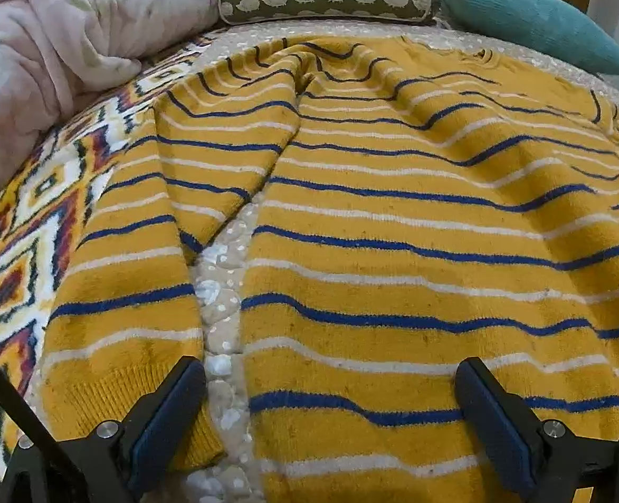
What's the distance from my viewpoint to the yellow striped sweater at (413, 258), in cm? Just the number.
14.4
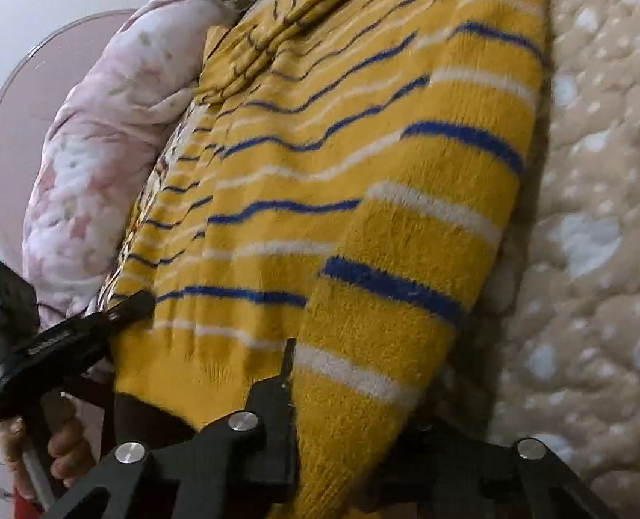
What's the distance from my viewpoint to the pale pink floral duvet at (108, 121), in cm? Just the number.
60.2
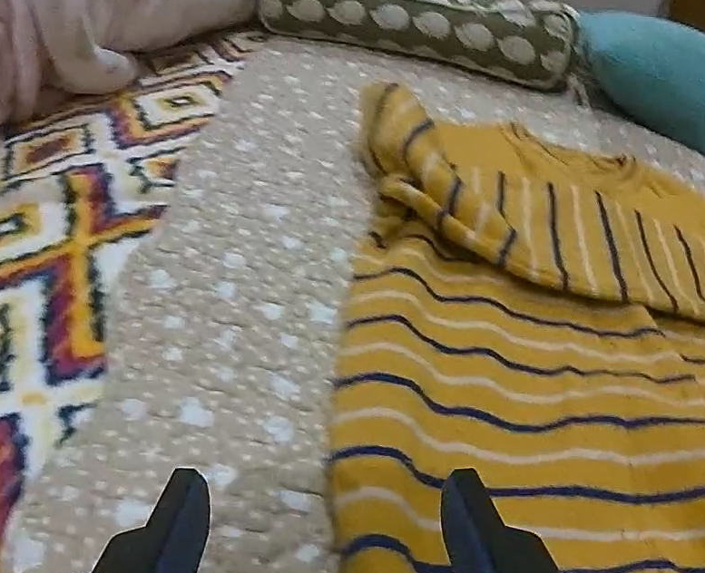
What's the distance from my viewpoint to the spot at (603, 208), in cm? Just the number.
39.4
